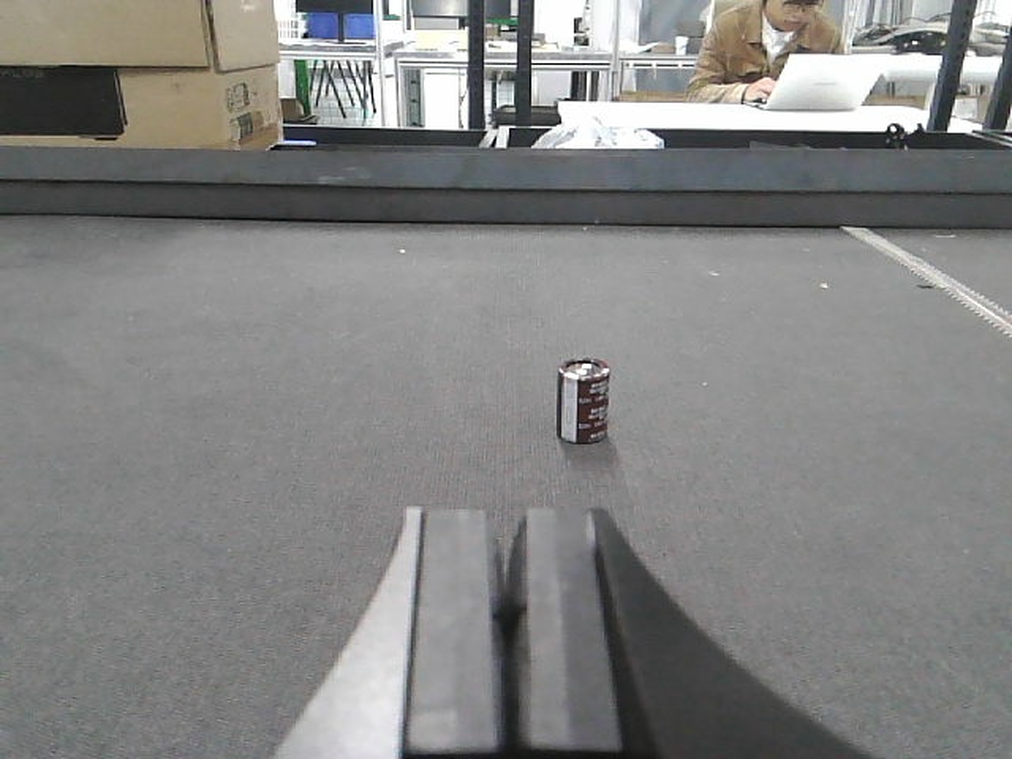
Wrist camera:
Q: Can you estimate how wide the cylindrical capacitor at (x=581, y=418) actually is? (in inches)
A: It's about 1.1 in across.
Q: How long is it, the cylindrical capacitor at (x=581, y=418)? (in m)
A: Best guess, 0.047 m.
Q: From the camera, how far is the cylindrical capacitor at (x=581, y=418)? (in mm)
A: Around 435 mm.
